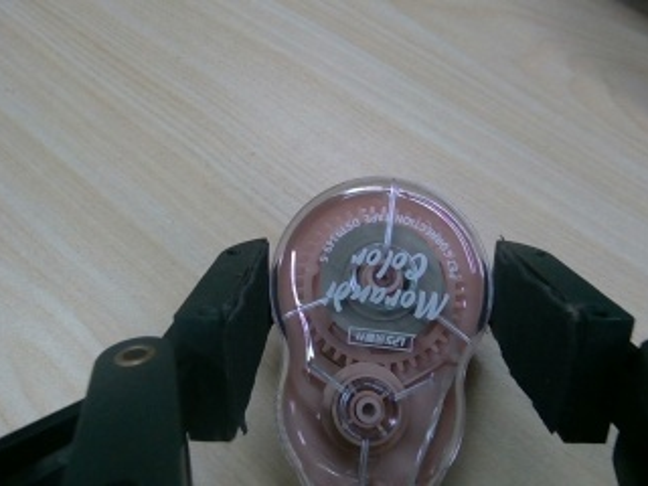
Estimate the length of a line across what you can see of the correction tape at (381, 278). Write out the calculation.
True size ≈ 3.8 cm
Edge pixels: (285, 333), (483, 329)
Size in the image = √((483 - 285)² + (333 - 329)²) = 198 px
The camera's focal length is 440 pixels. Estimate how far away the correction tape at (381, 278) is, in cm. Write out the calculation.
Depth = focal length · true size / size in the image = 440 · 3.8 / 198 = 8.4 cm
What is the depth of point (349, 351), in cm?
7.9
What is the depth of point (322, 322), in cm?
8.1
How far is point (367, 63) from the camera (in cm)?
16.2
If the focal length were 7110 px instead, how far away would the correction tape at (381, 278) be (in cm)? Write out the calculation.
Depth = focal length · true size / size in the image = 7110 · 3.8 / 198 = 136.5 cm
